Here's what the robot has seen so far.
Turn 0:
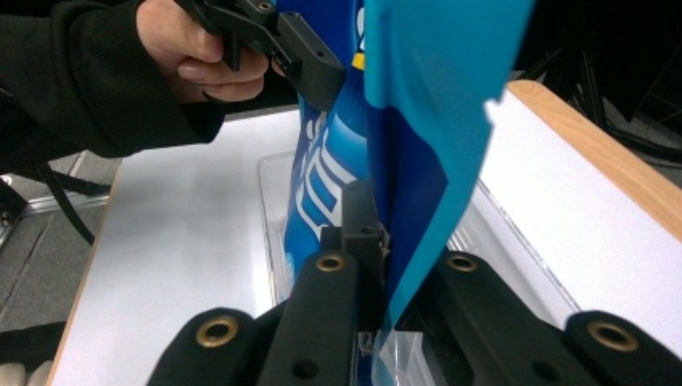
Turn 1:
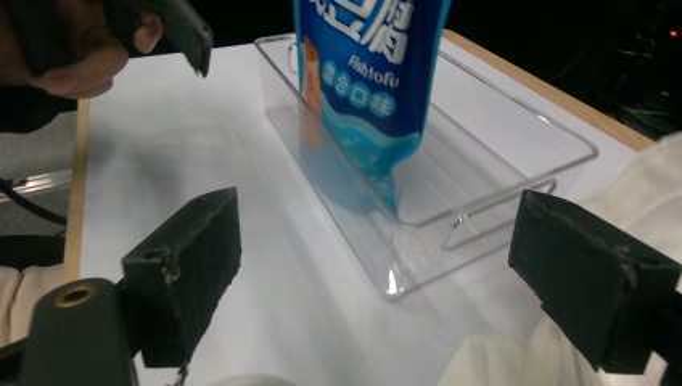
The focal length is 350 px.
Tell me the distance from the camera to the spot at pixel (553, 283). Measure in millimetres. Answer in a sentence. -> The spot at pixel (553, 283) appears at a camera distance of 81 millimeters.
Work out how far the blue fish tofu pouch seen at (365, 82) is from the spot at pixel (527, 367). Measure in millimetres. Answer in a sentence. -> Measured in 3D, the distance from the blue fish tofu pouch seen at (365, 82) to the spot at pixel (527, 367) is 166 millimeters.
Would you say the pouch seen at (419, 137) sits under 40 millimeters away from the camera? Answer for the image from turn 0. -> no
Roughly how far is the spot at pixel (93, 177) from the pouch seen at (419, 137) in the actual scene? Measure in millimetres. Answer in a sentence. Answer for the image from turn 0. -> The direct distance between the spot at pixel (93, 177) and the pouch seen at (419, 137) works out to 1623 millimeters.
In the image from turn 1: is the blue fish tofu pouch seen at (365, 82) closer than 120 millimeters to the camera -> no
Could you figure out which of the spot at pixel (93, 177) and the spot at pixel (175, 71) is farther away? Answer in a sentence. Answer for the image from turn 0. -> In terms of distance to the camera, between the spot at pixel (93, 177) and the spot at pixel (175, 71) the larger belongs to the spot at pixel (93, 177).
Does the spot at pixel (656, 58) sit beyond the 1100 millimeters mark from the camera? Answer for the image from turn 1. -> yes
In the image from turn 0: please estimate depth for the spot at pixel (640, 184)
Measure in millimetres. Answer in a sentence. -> From the lens, the spot at pixel (640, 184) is about 360 millimeters away.
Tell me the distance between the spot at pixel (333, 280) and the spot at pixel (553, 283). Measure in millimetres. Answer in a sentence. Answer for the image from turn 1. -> The 3D distance between the spot at pixel (333, 280) and the spot at pixel (553, 283) comes to 170 millimeters.
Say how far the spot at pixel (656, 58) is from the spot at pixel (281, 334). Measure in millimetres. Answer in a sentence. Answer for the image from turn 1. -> As the crow flies, the spot at pixel (656, 58) to the spot at pixel (281, 334) is 1937 millimeters.
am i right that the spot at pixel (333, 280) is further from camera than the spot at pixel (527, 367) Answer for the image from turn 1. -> yes
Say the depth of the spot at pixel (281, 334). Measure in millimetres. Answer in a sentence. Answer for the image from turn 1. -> The spot at pixel (281, 334) appears at a camera distance of 210 millimeters.
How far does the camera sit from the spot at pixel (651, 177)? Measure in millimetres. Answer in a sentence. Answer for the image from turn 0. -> From where the picture was taken, the spot at pixel (651, 177) is about 366 millimeters away.
